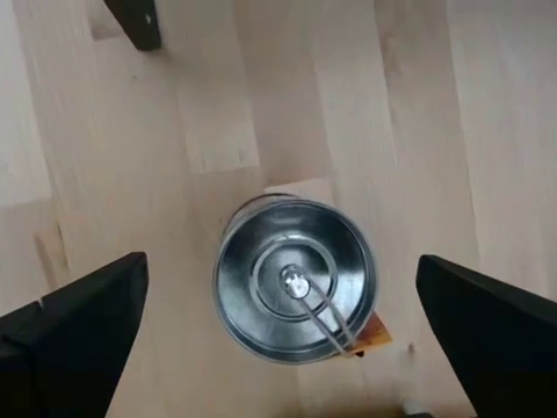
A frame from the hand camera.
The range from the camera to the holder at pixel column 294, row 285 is 0.165 m.
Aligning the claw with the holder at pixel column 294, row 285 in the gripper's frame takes 0.008 m to the right and 0.033 m down.
